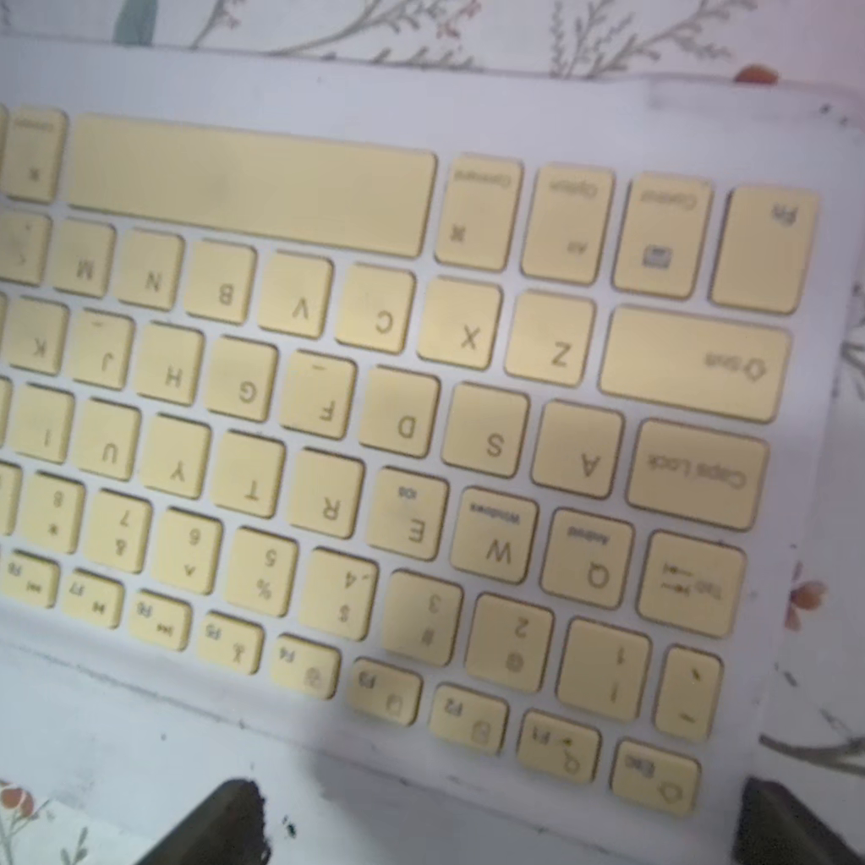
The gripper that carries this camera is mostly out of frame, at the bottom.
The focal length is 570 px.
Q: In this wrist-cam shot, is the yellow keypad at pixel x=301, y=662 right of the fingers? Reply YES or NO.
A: NO
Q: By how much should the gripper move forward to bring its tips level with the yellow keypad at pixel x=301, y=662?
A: approx. 0.023 metres
